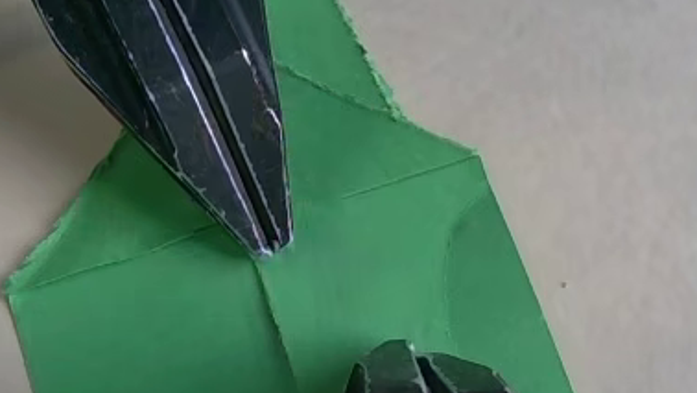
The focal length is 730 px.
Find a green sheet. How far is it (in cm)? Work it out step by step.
Location: (189, 362)
Edge pixels: (34, 384), (488, 183)
Size in pixels = sqrt((488 - 34)^2 + (384 - 183)^2) = 497 px
True size: about 7.6 cm
Depth = focal length * true size / size in pixels = 730 * 7.6 / 497 = 11.2 cm
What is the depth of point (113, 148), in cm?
12.0
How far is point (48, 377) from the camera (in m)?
0.107
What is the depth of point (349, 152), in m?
0.120
